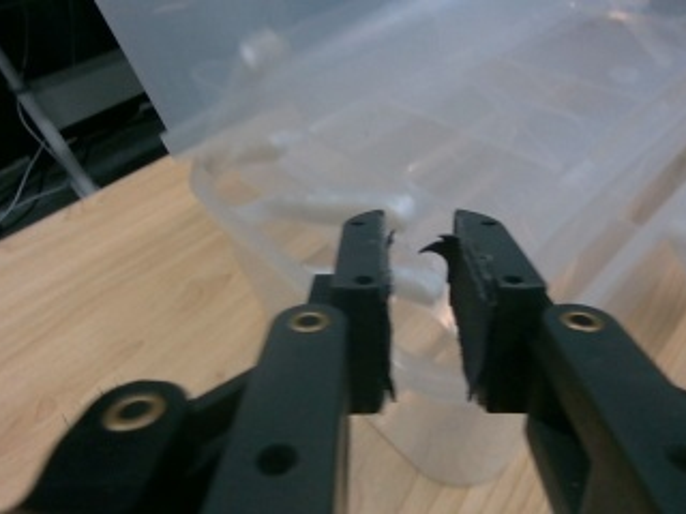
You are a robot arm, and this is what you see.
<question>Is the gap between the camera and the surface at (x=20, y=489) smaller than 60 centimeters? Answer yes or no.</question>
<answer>Yes.</answer>
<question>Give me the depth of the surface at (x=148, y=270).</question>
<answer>The camera is 33.3 centimeters from the surface at (x=148, y=270).</answer>
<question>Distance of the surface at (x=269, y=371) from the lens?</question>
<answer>Maybe 6.6 centimeters.</answer>
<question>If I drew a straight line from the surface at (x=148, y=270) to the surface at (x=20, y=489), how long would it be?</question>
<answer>14.2 centimeters or so.</answer>
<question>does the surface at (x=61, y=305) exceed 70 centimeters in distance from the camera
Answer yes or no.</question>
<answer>No.</answer>
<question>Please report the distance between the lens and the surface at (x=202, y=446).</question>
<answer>Its depth is about 6.6 centimeters.</answer>
